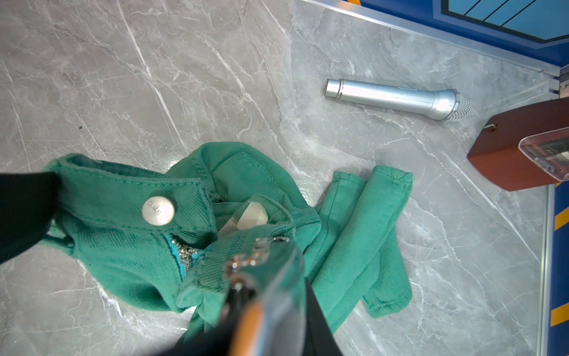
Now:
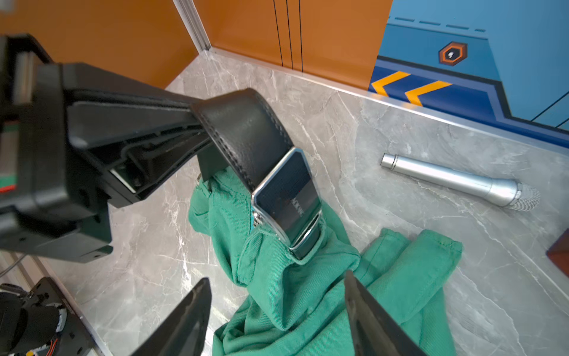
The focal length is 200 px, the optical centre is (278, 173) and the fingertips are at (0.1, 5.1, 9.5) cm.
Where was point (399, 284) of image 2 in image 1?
[362, 235]
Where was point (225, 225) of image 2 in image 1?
[132, 276]
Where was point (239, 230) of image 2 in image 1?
[160, 276]
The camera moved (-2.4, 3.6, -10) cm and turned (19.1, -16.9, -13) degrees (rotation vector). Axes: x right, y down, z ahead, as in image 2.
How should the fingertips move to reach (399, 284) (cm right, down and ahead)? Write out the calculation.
Same point in image 1: (362, 235)
Lens distortion: small
With the camera's turn undone = (362, 235) rotated by (-19.1, 16.9, 13) degrees = (441, 382)
Shift in y = 382 − 284 = 98 px
Pixels from centre = 382 − 173 = 209 px
Depth = (focal length × move down − pixels from centre × move ahead) ÷ shift = (200 × 3.6 − 209 × (-10)) ÷ 98 = (720 − (-2090)) ÷ 98 = 2810 ÷ 98 = 28.7 cm
Right of the camera ≈ 17.5 cm
Down from the camera ≈ 14.8 cm
Offset = (right, down, depth) − fingertips = (17.5, 14.8, 28.7) − (0.1, 5.1, 9.5) = (17.4, 9.7, 19.2) cm
Between the fingers? no
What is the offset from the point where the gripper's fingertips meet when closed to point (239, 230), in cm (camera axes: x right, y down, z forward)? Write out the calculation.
Same point in image 1: (160, 276)
Lens distortion: small
With the camera's turn undone = (160, 276) rotated by (-19.1, 16.9, 13) degrees = (185, 327)
Shift in y = 327 − 230 = 97 px
Pixels from centre = 327 − 173 = 154 px
Depth = (focal length × move down − pixels from centre × move ahead) ÷ shift = (200 × 3.6 − 154 × (-10)) ÷ 97 = (720 − (-1540)) ÷ 97 = 2260 ÷ 97 = 23.3 cm
Right of the camera ≈ -4.6 cm
Down from the camera ≈ 6.2 cm
Offset = (right, down, depth) − fingertips = (-4.6, 6.2, 23.3) − (0.1, 5.1, 9.5) = (-4.7, 1.1, 13.8) cm
Between the fingers? no
